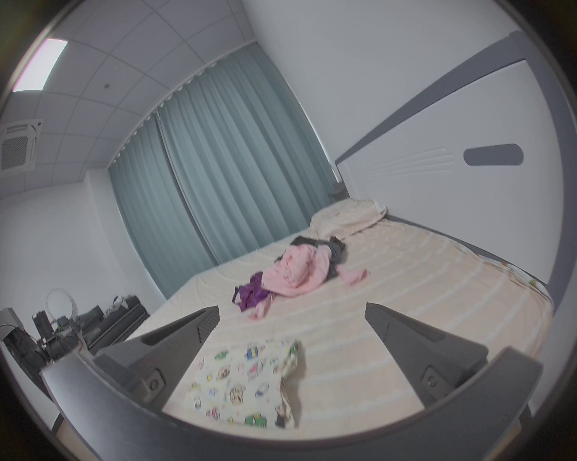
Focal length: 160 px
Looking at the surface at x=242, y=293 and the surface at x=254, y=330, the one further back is the surface at x=242, y=293.
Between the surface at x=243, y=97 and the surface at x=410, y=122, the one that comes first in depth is the surface at x=410, y=122.
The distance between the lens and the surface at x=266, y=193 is one thousand six hundred fifty-two millimetres.
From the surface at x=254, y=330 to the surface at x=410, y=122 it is eight hundred twenty-one millimetres.
